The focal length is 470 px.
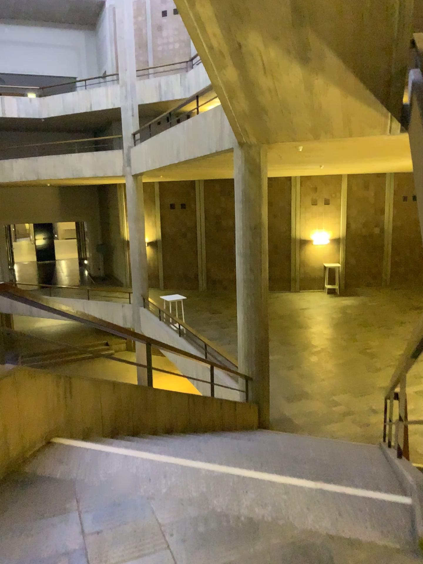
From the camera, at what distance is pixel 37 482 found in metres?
2.29

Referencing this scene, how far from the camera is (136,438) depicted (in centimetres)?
322

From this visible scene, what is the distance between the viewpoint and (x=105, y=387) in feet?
11.0

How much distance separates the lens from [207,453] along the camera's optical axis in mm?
2785

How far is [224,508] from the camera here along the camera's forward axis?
2.05 m

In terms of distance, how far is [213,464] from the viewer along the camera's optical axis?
241 centimetres

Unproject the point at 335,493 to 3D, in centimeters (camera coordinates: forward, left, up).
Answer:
(214, -57, -100)

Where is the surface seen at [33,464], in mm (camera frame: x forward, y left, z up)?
(2439, 924, -984)

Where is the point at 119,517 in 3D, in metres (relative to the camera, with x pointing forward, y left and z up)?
(2.01, 0.39, -1.04)

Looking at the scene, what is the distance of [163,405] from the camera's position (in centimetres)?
425

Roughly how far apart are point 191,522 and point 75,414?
1.27m

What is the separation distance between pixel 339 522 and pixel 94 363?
196 centimetres

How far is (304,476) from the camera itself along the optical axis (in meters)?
2.30

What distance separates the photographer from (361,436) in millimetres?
4508
